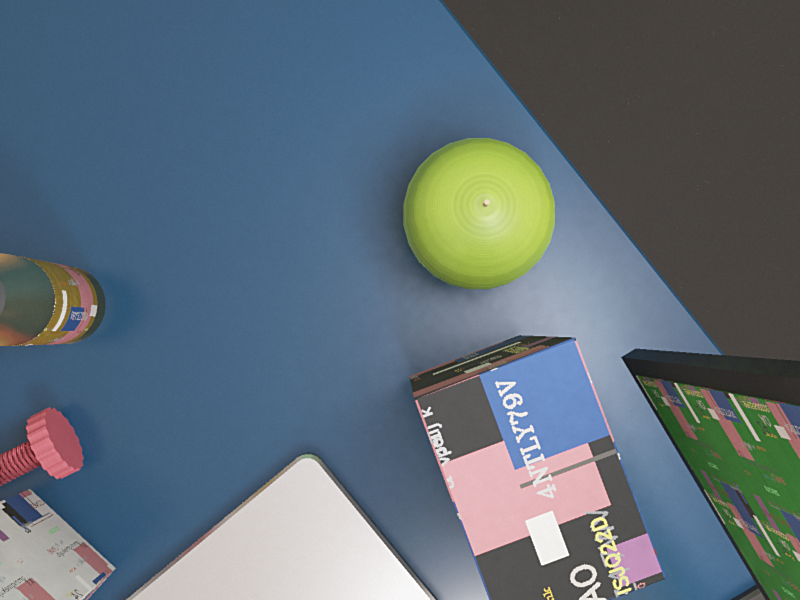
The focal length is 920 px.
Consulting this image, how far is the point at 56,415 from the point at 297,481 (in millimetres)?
140

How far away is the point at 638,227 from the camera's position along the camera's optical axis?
1410 mm

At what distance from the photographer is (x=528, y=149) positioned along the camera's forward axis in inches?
21.16

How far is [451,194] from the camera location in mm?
463

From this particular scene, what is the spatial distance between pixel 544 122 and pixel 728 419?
1.146 meters

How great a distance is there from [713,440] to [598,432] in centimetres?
4.3

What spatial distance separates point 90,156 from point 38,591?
0.242 meters

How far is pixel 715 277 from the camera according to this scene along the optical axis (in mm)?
1407

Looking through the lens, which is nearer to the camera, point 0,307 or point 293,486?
point 0,307

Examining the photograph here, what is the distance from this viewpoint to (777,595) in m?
0.396

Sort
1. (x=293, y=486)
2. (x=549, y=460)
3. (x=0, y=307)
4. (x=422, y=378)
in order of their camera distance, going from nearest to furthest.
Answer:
(x=549, y=460), (x=0, y=307), (x=422, y=378), (x=293, y=486)

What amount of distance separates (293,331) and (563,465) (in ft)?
0.715

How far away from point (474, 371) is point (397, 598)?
195mm

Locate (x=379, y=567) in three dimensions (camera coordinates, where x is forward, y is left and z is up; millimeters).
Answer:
(517, 12, -150)

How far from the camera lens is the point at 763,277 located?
4.617ft

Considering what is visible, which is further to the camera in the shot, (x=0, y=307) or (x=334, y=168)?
(x=334, y=168)

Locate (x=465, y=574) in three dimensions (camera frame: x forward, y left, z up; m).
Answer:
(0.529, -0.038, -0.158)

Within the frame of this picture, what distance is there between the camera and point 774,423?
0.275 m

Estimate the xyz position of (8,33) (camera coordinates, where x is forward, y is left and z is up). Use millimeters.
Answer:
(539, 229, 156)

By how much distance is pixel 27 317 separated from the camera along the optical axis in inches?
17.08

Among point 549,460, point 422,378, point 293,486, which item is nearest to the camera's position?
point 549,460

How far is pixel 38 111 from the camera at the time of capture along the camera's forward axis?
538mm

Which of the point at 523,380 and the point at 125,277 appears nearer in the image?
the point at 523,380
